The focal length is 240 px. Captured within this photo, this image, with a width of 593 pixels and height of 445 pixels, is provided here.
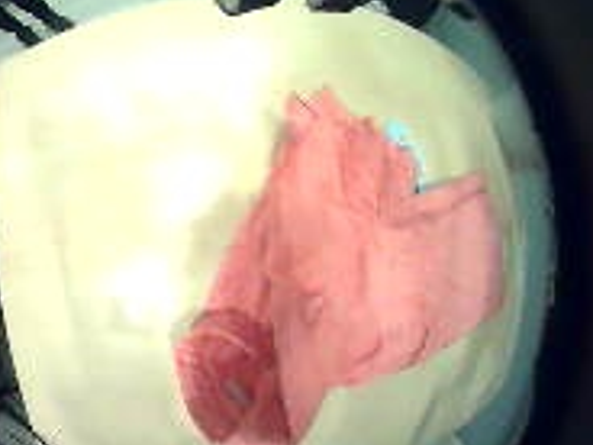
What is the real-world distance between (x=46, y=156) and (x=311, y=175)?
30.8 centimetres

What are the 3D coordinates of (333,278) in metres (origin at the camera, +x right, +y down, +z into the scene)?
(0.035, 0.048, 0.236)

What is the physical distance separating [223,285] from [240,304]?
0.027 m

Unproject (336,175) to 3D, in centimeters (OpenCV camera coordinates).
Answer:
(4.3, -4.7, 27.9)

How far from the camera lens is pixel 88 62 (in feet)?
0.686

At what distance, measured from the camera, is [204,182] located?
0.815ft

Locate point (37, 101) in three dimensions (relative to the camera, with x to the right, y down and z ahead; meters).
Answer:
(-0.294, -0.191, 0.178)

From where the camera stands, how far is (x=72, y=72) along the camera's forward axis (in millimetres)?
200

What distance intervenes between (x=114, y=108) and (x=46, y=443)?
54.5cm

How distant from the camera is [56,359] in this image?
167 millimetres

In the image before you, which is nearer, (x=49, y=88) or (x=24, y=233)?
(x=24, y=233)

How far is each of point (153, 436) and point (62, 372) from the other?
160 millimetres

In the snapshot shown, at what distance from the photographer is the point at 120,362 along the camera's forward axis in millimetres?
203

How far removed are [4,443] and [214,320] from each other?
2.127m

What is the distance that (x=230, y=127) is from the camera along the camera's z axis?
263 millimetres

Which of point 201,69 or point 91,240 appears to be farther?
point 201,69

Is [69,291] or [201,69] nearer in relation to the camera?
[69,291]

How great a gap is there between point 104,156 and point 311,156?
22.3 cm

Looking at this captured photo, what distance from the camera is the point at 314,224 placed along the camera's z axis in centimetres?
25.5

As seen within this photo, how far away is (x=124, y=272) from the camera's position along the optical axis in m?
0.211

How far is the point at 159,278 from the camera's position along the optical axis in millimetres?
226
